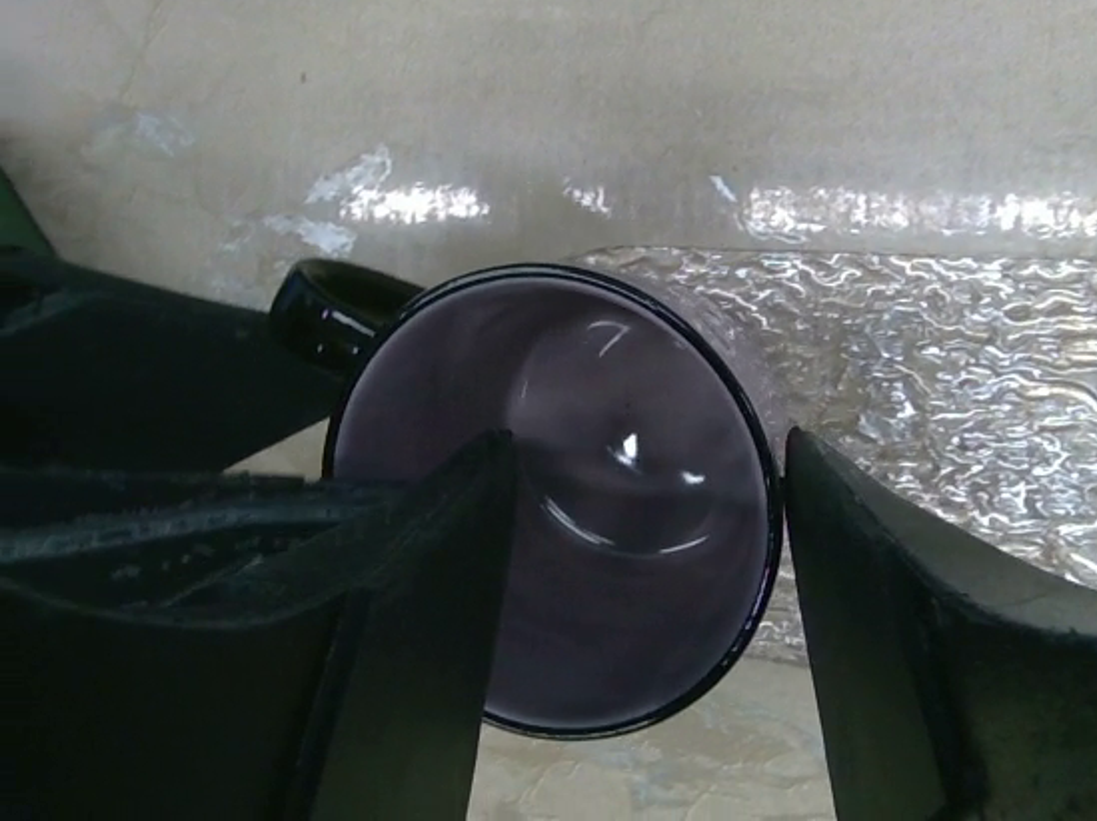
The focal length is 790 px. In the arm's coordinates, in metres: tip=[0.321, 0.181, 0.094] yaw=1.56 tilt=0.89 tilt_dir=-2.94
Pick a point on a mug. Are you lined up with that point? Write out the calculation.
Mug: pixel (646, 552)
Going straight down, the gripper lands at: (672, 435)
Error right in the picture ≈ -0.005 m
Error up in the picture ≈ -0.025 m
Picture right, in the arm's axes = (cos(yaw), sin(yaw)) = (cos(1.56), sin(1.56)) = (0.011, 1.000)
Picture up, in the arm's axes = (-sin(yaw), cos(yaw)) = (-1.000, 0.011)
Move = error right · picture right + error up · picture up = -0.005 · (0.011, 1.000) + (-0.025) · (-1.000, 0.011) = (0.025, -0.005) m
Goal = tip + move = (0.321, 0.181) + (0.025, -0.005) = (0.346, 0.176) m
Length of the move = √(0.025² + (-0.005)²) = 0.025 m
Lined up (within 0.02 m)? 0.025 ≥ 0.02, so no
